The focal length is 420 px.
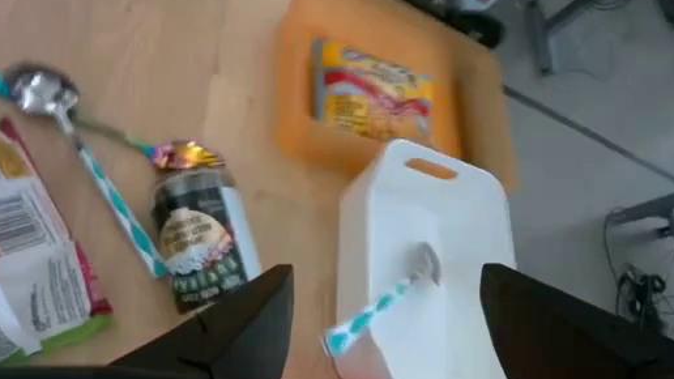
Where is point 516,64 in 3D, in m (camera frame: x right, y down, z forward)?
(1.070, -0.740, 2.512)

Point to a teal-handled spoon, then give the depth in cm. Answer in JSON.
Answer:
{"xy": [69, 135], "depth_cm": 28.8}

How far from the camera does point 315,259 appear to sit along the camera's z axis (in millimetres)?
354

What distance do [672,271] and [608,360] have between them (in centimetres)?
334.1

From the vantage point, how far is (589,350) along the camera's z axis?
0.064 metres

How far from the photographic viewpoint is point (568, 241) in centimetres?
213.7

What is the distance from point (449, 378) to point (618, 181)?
9.539ft

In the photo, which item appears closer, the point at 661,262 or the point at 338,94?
the point at 338,94

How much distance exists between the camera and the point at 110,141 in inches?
11.93

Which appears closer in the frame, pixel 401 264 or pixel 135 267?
pixel 135 267

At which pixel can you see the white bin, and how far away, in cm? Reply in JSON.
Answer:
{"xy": [429, 277], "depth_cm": 39.9}

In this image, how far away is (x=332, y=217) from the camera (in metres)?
0.379

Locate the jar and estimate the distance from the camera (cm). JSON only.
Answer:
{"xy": [197, 243], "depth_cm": 25.3}

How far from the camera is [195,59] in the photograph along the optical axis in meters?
0.365

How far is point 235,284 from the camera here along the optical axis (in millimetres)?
251

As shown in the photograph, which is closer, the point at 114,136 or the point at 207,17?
the point at 114,136

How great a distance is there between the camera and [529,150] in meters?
2.261

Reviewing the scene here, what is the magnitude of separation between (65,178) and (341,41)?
11.74 inches

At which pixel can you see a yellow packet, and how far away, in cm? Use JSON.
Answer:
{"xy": [367, 81], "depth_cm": 39.9}

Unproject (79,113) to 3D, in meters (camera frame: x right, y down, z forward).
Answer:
(-0.180, -0.053, 0.299)

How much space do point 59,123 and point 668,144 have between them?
4195mm
